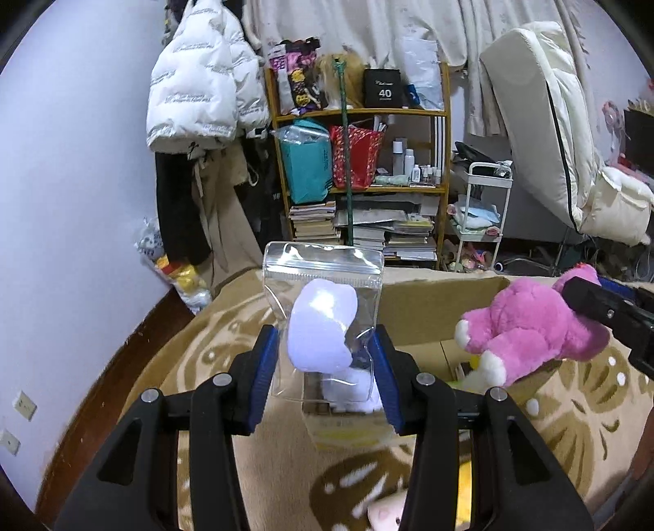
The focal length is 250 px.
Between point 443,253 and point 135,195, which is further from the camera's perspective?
point 443,253

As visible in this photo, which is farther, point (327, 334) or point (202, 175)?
point (202, 175)

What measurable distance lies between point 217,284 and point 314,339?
3.536ft

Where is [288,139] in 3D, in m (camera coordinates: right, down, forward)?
(-0.130, -0.470, 0.845)

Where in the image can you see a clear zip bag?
[322,294]

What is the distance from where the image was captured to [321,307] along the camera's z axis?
0.351 feet

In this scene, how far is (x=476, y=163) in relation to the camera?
70.9 centimetres

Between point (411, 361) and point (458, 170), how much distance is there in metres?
0.975

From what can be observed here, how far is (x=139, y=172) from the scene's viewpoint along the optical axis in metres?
0.820

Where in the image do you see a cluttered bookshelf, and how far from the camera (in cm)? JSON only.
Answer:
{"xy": [360, 184], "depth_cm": 97.0}

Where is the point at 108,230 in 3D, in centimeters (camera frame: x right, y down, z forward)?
(-84.8, -14.0, 72.0)

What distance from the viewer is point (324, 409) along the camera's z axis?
0.159 metres

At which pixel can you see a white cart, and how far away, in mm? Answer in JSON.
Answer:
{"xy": [482, 213], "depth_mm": 872}

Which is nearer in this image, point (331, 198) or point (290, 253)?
point (290, 253)

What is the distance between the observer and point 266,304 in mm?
447

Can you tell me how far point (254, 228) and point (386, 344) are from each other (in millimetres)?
1062

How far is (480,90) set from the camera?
2.550 feet

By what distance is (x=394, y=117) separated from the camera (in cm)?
104.4

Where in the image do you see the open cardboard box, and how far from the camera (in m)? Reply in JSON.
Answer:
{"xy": [425, 310], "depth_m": 0.285}

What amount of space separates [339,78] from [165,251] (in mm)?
965

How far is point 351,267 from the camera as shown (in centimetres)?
11.3

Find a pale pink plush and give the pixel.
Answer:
(388,510)
